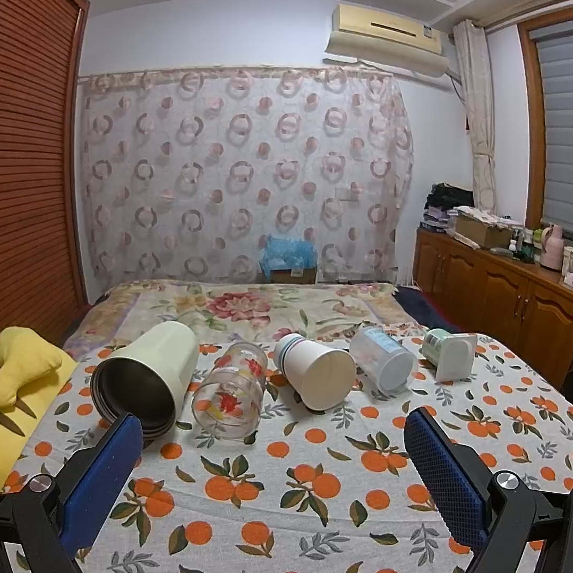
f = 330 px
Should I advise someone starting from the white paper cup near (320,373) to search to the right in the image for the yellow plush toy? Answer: No
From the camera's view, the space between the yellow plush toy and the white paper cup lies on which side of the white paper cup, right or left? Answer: Left
